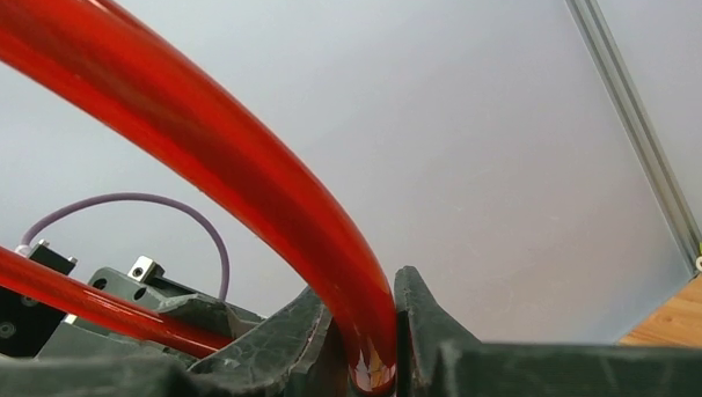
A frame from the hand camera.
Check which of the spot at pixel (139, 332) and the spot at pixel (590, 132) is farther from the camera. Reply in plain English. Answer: Measured from the camera, the farther of the spot at pixel (139, 332) and the spot at pixel (590, 132) is the spot at pixel (590, 132).
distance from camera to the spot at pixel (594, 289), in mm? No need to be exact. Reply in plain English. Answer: The spot at pixel (594, 289) has a depth from the camera of 822 millimeters.
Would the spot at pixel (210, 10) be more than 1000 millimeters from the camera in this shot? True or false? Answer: false
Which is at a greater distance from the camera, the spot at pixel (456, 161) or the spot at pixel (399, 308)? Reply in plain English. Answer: As for the spot at pixel (456, 161) and the spot at pixel (399, 308), the farther away is the spot at pixel (456, 161).
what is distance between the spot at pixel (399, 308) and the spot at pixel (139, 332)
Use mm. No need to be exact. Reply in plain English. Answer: Going straight from the spot at pixel (399, 308) to the spot at pixel (139, 332) covers 141 millimeters.
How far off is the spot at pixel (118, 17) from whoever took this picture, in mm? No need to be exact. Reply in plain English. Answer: The spot at pixel (118, 17) is at a depth of 63 millimeters.
